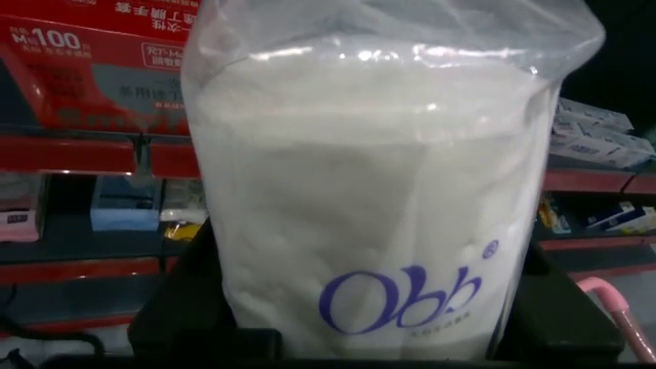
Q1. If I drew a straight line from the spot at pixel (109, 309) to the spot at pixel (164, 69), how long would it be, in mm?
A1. Approximately 868mm.

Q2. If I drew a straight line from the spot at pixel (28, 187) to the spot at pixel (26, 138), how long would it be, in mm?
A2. Approximately 419mm.

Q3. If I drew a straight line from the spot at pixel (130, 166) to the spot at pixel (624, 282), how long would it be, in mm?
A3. Approximately 2079mm.

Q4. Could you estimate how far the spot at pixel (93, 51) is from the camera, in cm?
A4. 26.2cm or so.

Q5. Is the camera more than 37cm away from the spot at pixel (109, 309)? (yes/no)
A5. yes

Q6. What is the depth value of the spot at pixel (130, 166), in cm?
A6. Its depth is about 36.0cm.

